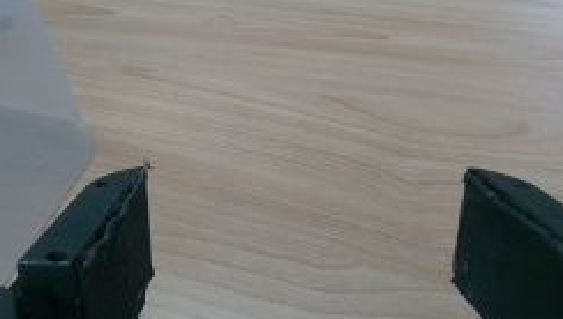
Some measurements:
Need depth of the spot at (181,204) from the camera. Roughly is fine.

about 22cm

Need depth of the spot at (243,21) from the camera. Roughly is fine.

about 31cm

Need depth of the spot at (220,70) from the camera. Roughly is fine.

about 28cm

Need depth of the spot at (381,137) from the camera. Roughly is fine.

about 24cm

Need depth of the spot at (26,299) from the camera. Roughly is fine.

about 7cm

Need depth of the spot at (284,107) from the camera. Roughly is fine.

about 26cm

